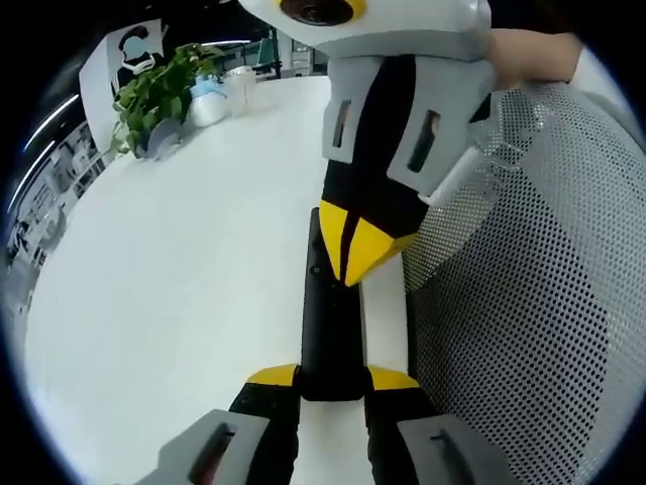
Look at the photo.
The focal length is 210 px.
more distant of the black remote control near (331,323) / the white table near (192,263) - The white table
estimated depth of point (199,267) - 16.8 cm
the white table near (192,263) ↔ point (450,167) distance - 21.0 cm
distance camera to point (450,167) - 6.8 cm
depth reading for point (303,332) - 12.3 cm
